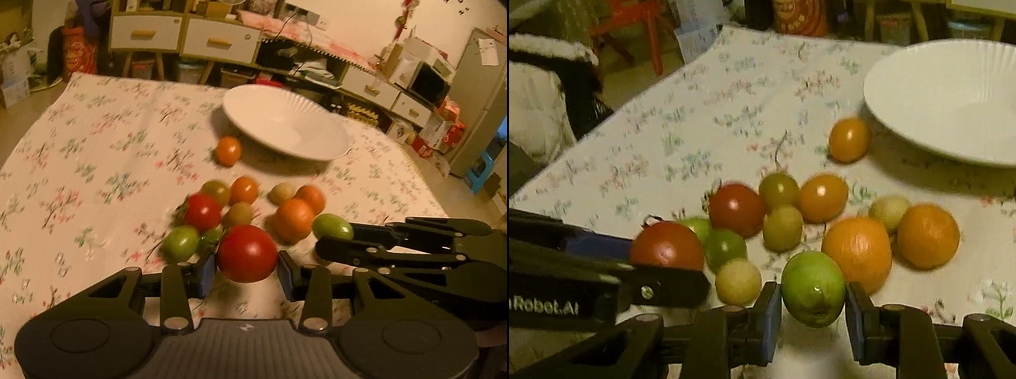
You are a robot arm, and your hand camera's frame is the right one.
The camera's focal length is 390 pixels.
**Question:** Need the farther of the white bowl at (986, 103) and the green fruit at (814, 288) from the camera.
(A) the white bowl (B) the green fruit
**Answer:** A

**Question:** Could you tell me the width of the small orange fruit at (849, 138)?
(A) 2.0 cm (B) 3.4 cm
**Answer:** B

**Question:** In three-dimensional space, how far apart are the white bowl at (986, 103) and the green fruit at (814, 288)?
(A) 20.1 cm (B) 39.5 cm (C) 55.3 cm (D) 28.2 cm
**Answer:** D

